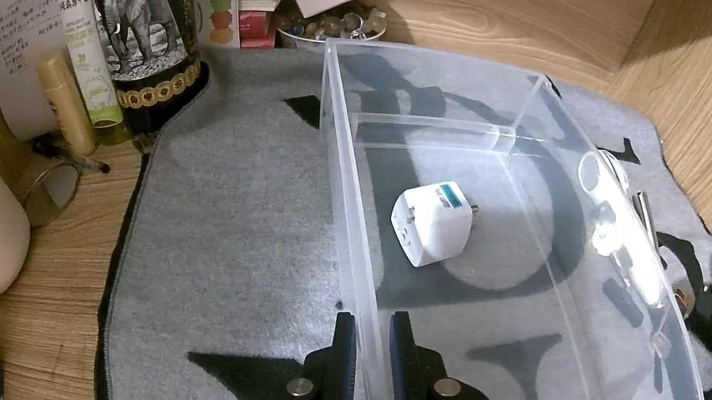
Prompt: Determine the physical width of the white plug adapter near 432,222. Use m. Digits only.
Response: 0.042

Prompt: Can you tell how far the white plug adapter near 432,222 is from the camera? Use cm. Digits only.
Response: 15.7

